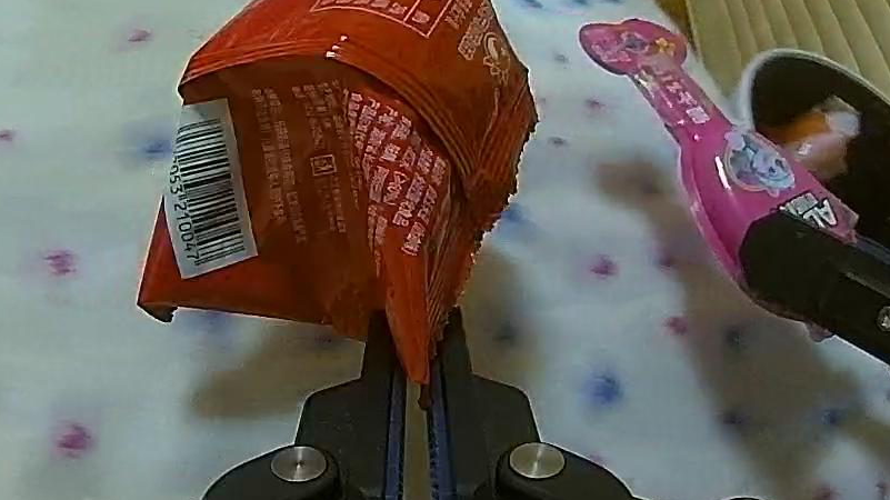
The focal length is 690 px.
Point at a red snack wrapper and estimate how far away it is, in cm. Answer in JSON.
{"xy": [357, 122], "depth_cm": 10.2}
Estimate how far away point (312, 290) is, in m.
0.11
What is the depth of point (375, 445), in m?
0.08
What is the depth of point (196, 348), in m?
0.14
